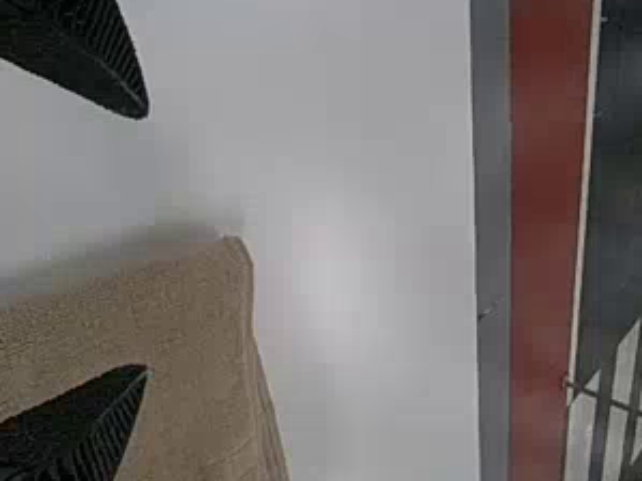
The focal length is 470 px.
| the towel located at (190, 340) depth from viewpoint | 0.3 m. |
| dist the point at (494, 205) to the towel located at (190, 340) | 2.1 m. |
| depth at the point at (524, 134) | 2.2 m. |
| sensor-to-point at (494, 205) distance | 2.2 m. |
